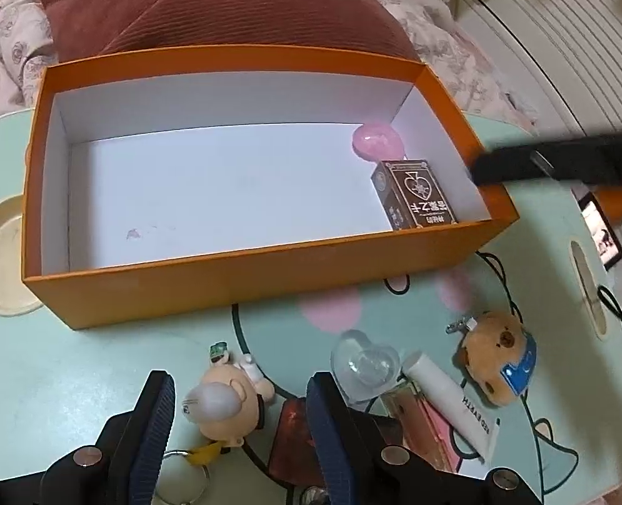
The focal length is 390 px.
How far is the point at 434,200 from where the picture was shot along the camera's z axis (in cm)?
23.7

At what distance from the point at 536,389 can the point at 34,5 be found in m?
0.569

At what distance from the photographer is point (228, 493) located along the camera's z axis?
14.7 cm

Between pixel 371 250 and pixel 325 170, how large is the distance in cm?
9.1

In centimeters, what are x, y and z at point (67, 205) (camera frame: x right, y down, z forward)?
(-13.3, -2.9, 18.2)

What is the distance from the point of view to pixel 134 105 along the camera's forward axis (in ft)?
0.654

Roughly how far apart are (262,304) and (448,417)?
0.124 metres

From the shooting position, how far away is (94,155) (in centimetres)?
20.4

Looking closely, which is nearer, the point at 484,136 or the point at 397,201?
the point at 397,201

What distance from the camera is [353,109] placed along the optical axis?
0.256 metres

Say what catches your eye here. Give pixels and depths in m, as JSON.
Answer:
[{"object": "table", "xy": [3, 379], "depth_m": 0.135}, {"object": "dark red pouch", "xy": [290, 442], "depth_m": 0.153}]

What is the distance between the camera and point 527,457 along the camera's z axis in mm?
202

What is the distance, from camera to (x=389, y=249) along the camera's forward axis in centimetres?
17.6

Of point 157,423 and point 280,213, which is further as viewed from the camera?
point 280,213

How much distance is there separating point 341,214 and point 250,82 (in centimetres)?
9.6

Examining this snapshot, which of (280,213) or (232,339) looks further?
(280,213)

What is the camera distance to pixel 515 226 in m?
0.284

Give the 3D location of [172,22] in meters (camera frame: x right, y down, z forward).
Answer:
(-0.097, -0.181, 0.247)
